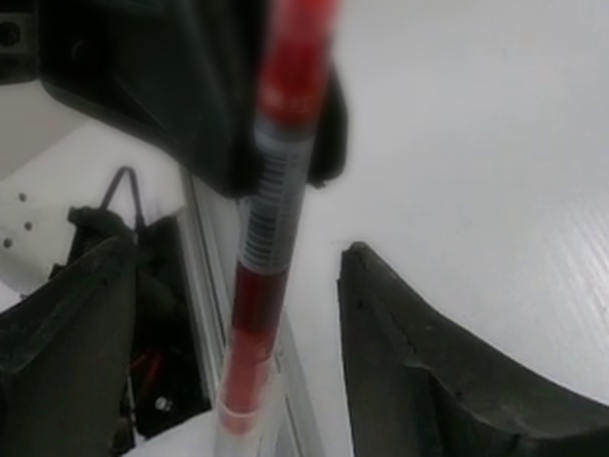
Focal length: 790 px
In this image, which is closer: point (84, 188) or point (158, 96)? point (158, 96)
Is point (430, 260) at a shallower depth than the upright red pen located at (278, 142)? no
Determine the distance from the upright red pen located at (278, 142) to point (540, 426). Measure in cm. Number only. 6.1
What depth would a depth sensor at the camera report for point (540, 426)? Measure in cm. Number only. 6.8
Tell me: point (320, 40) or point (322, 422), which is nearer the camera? point (320, 40)
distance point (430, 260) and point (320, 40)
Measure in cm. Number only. 49.6
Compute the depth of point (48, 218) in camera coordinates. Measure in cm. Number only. 56.3
